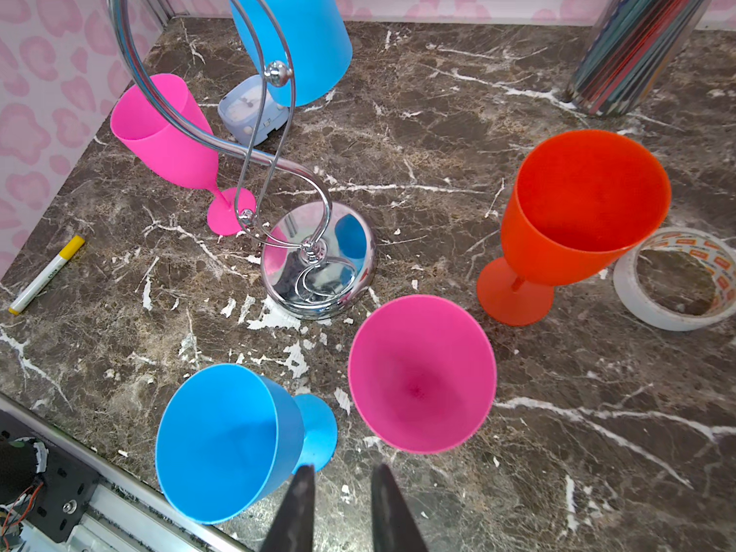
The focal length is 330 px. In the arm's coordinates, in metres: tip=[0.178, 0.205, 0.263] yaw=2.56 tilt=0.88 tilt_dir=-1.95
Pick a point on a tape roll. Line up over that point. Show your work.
Tape roll: at (697, 244)
Spot straight below the gripper: (397, 451)
Error right in the image ≈ 0.300 m
Error up in the image ≈ 0.171 m
Image right, in the arm's axes = (cos(yaw), sin(yaw)) = (cos(2.56), sin(2.56)) = (-0.836, 0.549)
Image up, in the arm's axes = (-sin(yaw), cos(yaw)) = (-0.549, -0.836)
Move = error right × image right + error up × image up = 0.300 × (-0.836, 0.549) + 0.171 × (-0.549, -0.836) = (-0.345, 0.022) m
Goal = tip + move = (0.178, 0.205) + (-0.345, 0.022) = (-0.167, 0.227) m
Distance to move = √((-0.345)² + 0.022²) = 0.346 m
Already lined up (within 0.02 m)? 0.346 ≥ 0.02, so no
